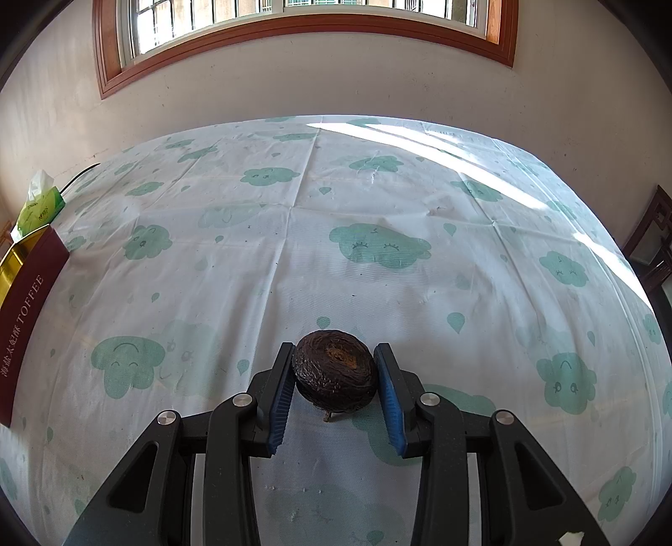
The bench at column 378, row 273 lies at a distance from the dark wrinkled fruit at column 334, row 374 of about 8.4 cm.
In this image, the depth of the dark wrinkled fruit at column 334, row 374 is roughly 9.5 cm.
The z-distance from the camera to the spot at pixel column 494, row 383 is 11.3 cm.
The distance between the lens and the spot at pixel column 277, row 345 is 13.1 cm.
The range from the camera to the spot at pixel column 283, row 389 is 8.6 cm.
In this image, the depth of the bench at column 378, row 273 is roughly 16.2 cm.
